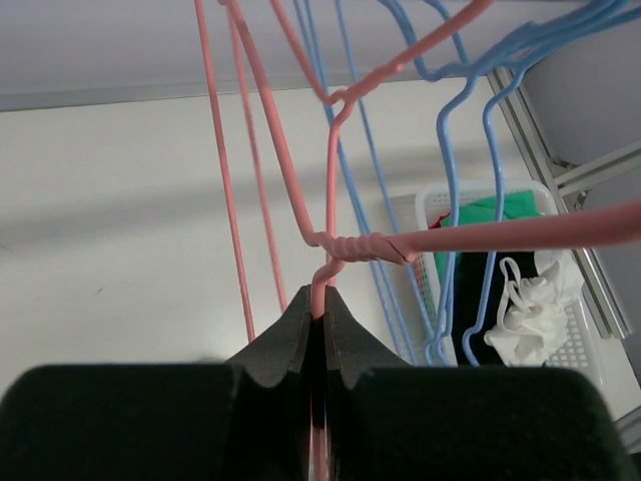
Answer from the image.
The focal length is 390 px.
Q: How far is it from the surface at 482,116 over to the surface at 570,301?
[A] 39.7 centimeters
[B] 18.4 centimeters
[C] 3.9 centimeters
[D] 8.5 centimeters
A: A
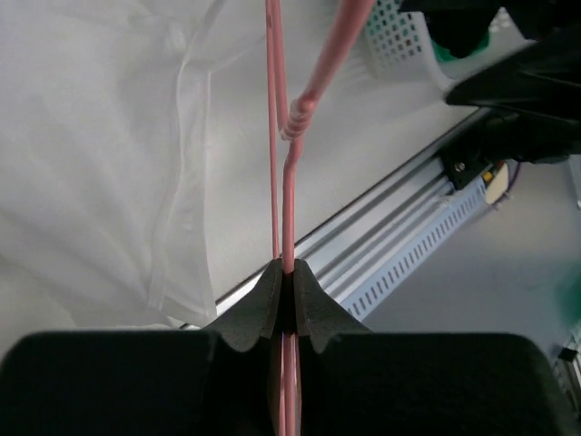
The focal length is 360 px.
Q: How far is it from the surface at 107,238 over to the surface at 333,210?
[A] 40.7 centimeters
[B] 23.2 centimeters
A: B
